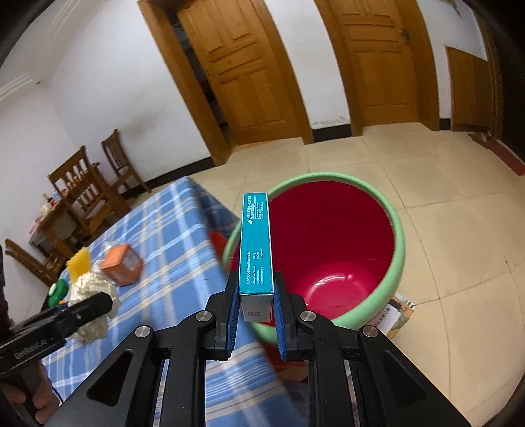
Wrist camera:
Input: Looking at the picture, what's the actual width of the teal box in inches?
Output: ~0.7 inches
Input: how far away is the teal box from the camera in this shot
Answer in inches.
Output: ~4.9 inches
